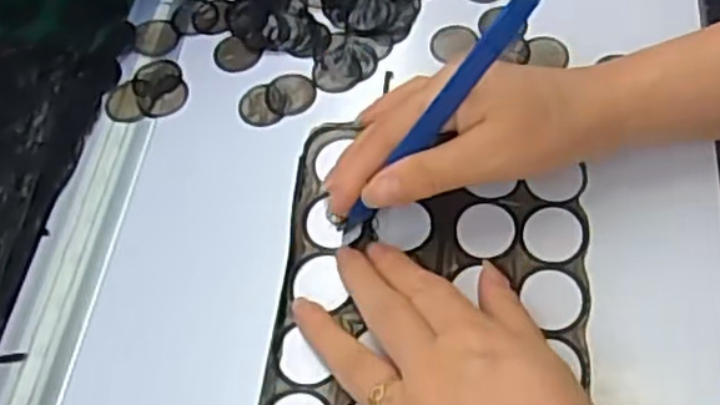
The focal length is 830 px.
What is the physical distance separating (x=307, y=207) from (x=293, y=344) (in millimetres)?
71

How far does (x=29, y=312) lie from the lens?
16.54 inches

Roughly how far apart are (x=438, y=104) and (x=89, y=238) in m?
0.194

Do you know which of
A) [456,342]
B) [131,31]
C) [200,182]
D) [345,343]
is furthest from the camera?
[131,31]

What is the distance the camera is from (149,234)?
0.428 metres

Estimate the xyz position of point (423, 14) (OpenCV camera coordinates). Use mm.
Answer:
(38, -111, 475)

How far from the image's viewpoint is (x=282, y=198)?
431 mm

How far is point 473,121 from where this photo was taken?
361 millimetres

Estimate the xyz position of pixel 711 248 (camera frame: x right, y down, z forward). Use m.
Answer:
(0.168, 0.022, 0.383)

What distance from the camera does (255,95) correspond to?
18.19 inches

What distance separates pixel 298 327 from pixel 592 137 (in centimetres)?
16.0

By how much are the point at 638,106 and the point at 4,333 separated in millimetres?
314

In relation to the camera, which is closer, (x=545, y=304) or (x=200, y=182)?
(x=545, y=304)

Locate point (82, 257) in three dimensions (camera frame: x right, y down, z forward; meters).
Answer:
(-0.135, 0.025, 0.429)

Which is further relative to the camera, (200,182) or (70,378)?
(200,182)

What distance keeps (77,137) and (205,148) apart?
72 mm

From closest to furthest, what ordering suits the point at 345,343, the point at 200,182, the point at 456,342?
the point at 456,342 → the point at 345,343 → the point at 200,182

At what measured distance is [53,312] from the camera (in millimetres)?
418

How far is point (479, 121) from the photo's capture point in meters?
0.361

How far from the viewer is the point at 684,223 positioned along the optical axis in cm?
39.1

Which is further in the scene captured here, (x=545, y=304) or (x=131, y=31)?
(x=131, y=31)

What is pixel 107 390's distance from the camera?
38.8cm

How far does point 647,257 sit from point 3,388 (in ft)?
0.989
